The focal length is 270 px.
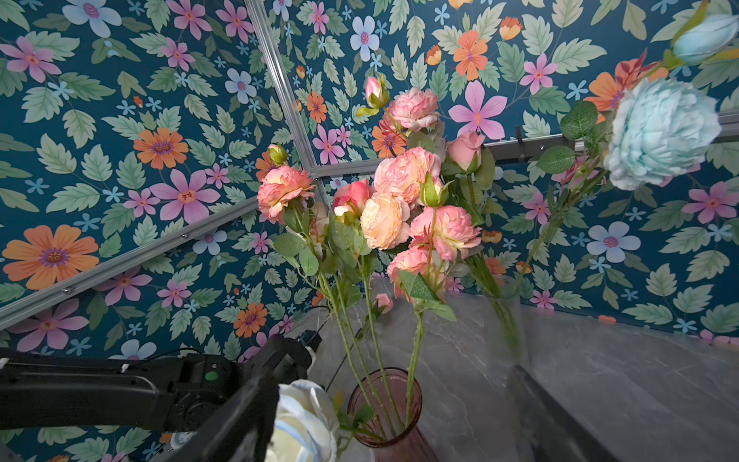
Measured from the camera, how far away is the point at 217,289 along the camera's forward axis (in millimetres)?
803

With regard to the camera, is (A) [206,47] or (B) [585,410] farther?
(A) [206,47]

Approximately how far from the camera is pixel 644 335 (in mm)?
542

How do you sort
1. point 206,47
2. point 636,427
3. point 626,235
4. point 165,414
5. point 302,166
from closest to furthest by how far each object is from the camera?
point 165,414 < point 636,427 < point 626,235 < point 206,47 < point 302,166

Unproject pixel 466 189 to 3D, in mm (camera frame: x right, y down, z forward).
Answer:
(156, -62, 423)

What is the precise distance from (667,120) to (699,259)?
0.504 meters

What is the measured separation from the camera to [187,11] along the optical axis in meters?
0.700

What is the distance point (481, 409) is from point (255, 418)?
56.2cm

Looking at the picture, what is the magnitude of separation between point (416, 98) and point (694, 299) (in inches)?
26.06

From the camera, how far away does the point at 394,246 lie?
35.5 centimetres

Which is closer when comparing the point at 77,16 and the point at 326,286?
the point at 326,286

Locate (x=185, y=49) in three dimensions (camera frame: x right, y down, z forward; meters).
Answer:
(-0.461, -0.427, 0.702)

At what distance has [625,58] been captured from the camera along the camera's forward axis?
0.409 metres

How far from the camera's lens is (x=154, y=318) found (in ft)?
2.288

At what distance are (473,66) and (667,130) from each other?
0.426 m

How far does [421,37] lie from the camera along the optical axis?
572mm

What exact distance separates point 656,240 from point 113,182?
44.43 inches

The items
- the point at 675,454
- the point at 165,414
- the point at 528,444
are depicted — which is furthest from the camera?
the point at 675,454

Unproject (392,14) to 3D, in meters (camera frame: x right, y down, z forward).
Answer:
(0.053, -0.445, 0.590)

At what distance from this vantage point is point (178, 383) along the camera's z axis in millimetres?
351

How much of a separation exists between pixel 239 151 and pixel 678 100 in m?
0.888

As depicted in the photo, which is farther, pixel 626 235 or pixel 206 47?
pixel 206 47

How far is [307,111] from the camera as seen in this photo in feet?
2.927
